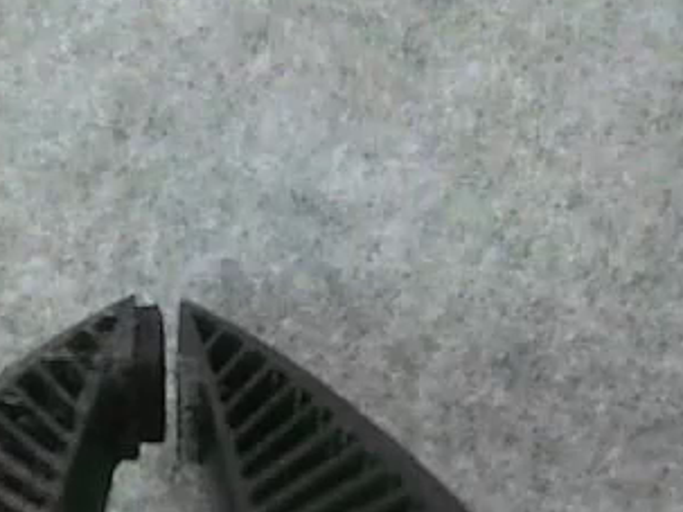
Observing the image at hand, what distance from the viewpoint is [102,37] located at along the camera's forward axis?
5.19 inches

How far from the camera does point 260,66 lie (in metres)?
0.135

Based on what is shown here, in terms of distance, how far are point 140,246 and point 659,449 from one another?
0.248 feet

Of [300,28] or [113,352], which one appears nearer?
[113,352]

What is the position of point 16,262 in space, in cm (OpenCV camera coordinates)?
(-4.2, 0.1, 13.0)

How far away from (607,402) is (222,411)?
0.204ft

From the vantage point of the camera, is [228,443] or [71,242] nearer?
[228,443]

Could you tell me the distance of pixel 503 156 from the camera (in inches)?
5.61

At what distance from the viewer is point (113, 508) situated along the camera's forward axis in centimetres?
13.1

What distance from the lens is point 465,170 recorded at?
0.464 ft

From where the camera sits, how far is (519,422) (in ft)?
0.471

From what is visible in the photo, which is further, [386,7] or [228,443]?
[386,7]

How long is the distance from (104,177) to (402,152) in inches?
1.58

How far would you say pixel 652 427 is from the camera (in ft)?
0.482

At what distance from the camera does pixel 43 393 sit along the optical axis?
0.356 feet

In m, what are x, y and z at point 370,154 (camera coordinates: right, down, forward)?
(0.004, -0.014, 0.138)

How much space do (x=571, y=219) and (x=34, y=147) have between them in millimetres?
73

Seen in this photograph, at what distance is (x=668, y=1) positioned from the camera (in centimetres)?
14.7

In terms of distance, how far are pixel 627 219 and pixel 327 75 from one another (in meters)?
0.046

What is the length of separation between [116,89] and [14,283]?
29 mm

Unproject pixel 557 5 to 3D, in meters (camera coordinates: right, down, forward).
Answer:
(0.030, -0.035, 0.144)
